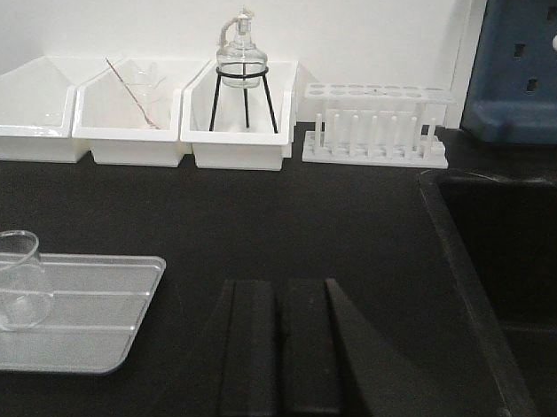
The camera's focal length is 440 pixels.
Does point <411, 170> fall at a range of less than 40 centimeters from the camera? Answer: No
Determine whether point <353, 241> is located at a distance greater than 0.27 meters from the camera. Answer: Yes
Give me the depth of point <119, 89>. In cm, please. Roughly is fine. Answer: 73 centimeters
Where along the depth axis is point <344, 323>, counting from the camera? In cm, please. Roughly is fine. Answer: 10 centimeters
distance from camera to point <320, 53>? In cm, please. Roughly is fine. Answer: 77 centimeters
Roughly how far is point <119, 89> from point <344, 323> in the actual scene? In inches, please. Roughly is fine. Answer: 29 inches
